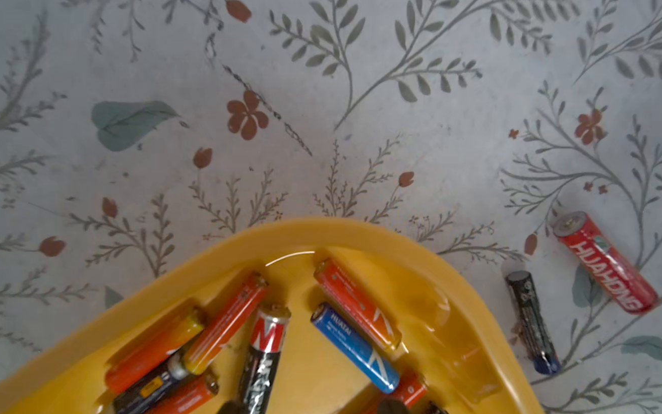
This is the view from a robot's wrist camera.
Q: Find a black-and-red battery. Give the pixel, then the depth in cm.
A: <264, 361>, 13 cm
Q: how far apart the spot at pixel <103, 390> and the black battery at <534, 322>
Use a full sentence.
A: A string stretched from the spot at pixel <103, 390> to the black battery at <534, 322> would measure 18 cm.
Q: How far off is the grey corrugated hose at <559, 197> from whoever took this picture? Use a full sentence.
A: I don't see the grey corrugated hose anywhere in the frame.
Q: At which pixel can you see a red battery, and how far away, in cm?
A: <605, 263>, 15 cm
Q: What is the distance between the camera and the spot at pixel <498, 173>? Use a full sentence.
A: The distance between the lens and the spot at pixel <498, 173> is 14 cm.
